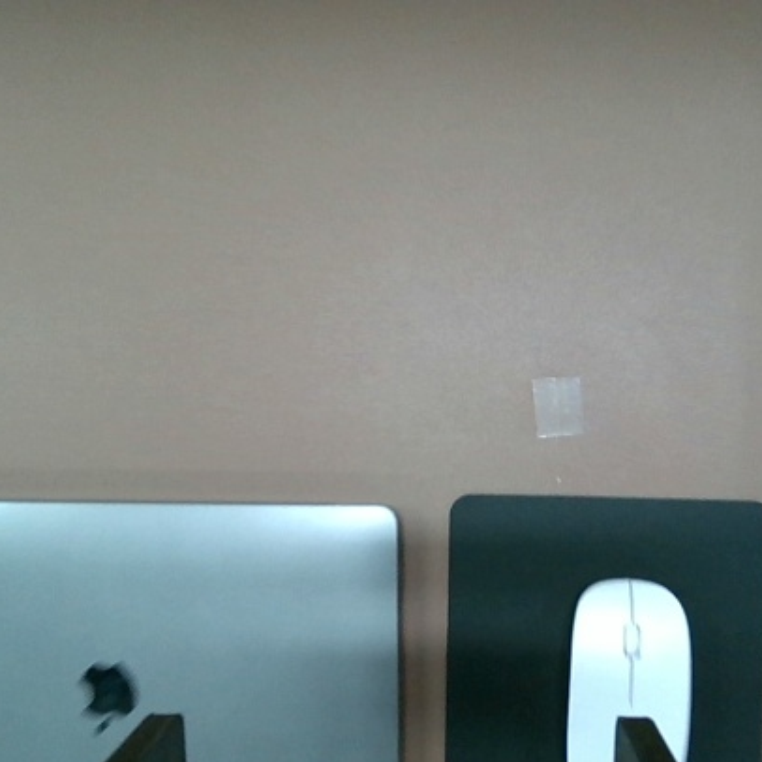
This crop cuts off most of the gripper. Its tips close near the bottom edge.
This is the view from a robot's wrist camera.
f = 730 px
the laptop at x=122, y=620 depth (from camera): 381 millimetres
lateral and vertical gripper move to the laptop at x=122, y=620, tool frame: left: 161 millimetres and down: 42 millimetres
